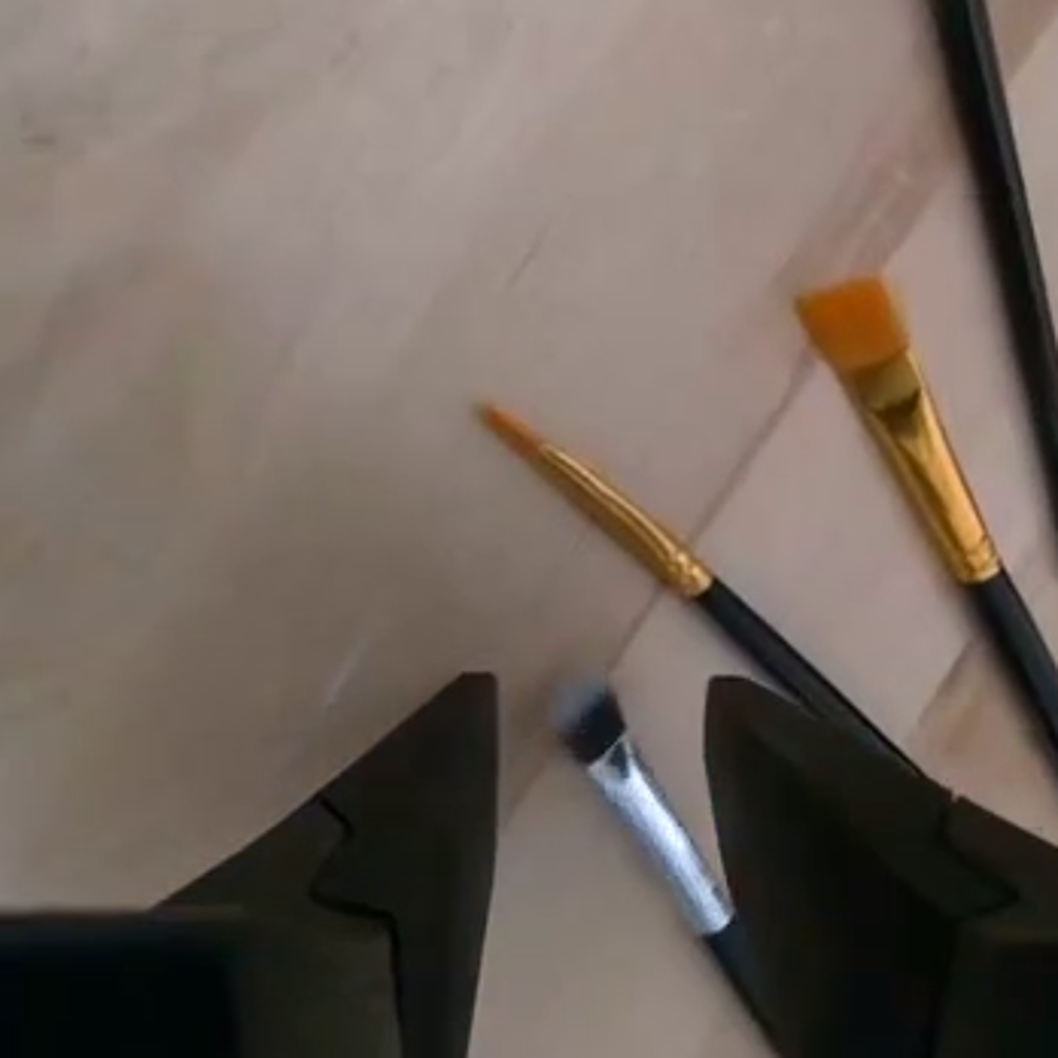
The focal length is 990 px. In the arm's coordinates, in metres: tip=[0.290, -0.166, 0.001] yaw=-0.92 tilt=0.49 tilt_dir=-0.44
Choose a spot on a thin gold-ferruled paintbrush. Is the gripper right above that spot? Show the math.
Thin gold-ferruled paintbrush: at (855, 329)
Going straight down, the gripper lands at: (575, 710)
Gap right in the image ≈ 0.037 m
Gap up in the image ≈ 0.045 m
Image right, in the arm's axes = (cos(yaw), sin(yaw)) = (cos(-0.92), sin(-0.92)) = (0.606, -0.796)
Image up, in the arm's axes = (-sin(yaw), cos(yaw)) = (0.796, 0.606)
Move = gap right · image right + gap up · image up = 0.037 · (0.606, -0.796) + 0.045 · (0.796, 0.606) = (0.058, -0.002) m
Target = tip + move = (0.290, -0.166) + (0.058, -0.002) = (0.348, -0.168) m
Length of the move = √(0.058² + (-0.002)²) = 0.058 m
Lined up (within 0.02 m)? 0.058 ≥ 0.02, so no
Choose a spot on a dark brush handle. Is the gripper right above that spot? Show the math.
Dark brush handle: at (998, 597)
Going straight down, the gripper lands at: (575, 710)
Gap right in the image ≈ 0.063 m
Gap up in the image ≈ 0.010 m
Image right, in the arm's axes = (cos(yaw), sin(yaw)) = (cos(-0.92), sin(-0.92)) = (0.606, -0.796)
Image up, in the arm's axes = (-sin(yaw), cos(yaw)) = (0.796, 0.606)
Move = gap right · image right + gap up · image up = 0.063 · (0.606, -0.796) + 0.010 · (0.796, 0.606) = (0.046, -0.044) m
Target = tip + move = (0.290, -0.166) + (0.046, -0.044) = (0.336, -0.210) m
Length of the move = √(0.046² + (-0.044)²) = 0.064 m
Lined up (within 0.02 m)? 0.064 ≥ 0.02, so no
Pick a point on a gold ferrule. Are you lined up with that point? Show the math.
Gold ferrule: at (889, 384)
Going straight down, the gripper lands at: (575, 710)
Gap right in the image ≈ 0.042 m
Gap up in the image ≈ 0.038 m
Image right, in the arm's axes = (cos(yaw), sin(yaw)) = (cos(-0.92), sin(-0.92)) = (0.606, -0.796)
Image up, in the arm's axes = (-sin(yaw), cos(yaw)) = (0.796, 0.606)
Move = gap right · image right + gap up · image up = 0.042 · (0.606, -0.796) + 0.038 · (0.796, 0.606) = (0.056, -0.010) m
Target = tip + move = (0.290, -0.166) + (0.056, -0.010) = (0.346, -0.176) m
Length of the move = √(0.056² + (-0.010)²) = 0.057 m
Lined up (within 0.02 m)? 0.057 ≥ 0.02, so no
